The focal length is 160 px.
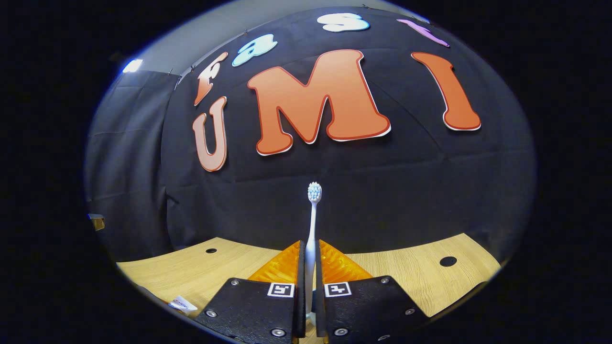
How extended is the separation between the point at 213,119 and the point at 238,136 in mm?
188

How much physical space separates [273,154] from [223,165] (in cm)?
24.3

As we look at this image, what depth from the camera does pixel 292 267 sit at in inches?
3.49

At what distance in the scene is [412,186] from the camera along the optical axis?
31.5 cm

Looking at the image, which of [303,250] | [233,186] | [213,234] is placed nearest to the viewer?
[303,250]

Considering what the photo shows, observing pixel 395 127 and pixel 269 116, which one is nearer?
pixel 395 127

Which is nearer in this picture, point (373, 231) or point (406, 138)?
point (406, 138)

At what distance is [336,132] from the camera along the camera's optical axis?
346 millimetres

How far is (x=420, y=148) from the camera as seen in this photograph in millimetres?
284

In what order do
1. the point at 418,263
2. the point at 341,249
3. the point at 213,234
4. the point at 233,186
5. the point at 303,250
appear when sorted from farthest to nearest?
1. the point at 213,234
2. the point at 233,186
3. the point at 341,249
4. the point at 418,263
5. the point at 303,250

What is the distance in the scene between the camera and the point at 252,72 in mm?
396

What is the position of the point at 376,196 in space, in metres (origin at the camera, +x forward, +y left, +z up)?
(0.357, -0.175, -0.056)

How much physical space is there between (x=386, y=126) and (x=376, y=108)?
0.055 meters

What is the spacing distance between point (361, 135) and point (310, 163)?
0.495 feet

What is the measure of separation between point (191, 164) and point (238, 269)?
0.619 metres

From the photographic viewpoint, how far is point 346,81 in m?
0.301

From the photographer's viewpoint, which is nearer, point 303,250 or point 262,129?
point 303,250

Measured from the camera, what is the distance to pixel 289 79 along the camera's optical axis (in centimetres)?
35.1

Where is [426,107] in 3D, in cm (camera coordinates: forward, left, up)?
(24.6, -28.8, 18.7)

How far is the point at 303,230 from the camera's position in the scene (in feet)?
1.534

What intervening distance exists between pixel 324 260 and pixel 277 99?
430 mm

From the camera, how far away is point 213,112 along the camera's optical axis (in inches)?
19.34

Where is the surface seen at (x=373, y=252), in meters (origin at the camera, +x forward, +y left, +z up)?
(0.411, -0.218, -0.281)
